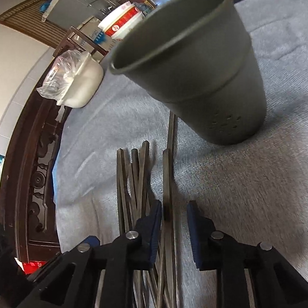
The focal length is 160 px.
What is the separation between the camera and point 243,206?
97mm

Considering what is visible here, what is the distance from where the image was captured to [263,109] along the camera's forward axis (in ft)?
0.31

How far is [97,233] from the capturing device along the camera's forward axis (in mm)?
205

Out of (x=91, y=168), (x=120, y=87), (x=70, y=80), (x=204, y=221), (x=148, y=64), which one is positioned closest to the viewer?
(x=148, y=64)

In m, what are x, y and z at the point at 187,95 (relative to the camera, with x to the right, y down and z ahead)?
(0.015, -0.028, 0.071)

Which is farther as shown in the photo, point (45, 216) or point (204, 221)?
point (45, 216)

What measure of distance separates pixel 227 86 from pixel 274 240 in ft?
0.34

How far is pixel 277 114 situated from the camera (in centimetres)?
9.5

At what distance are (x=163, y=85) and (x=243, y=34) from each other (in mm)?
47

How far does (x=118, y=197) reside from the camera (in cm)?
17.8

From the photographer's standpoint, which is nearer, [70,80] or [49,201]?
[70,80]

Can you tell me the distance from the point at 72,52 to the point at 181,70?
0.45 meters

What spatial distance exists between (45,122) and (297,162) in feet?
2.23

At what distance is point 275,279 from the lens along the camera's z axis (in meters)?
0.04

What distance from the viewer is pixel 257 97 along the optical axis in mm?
82

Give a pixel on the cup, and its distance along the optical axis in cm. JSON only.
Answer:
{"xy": [196, 77], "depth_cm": 6.1}

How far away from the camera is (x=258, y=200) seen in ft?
0.30

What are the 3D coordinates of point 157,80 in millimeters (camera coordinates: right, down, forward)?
(1, -32, 64)
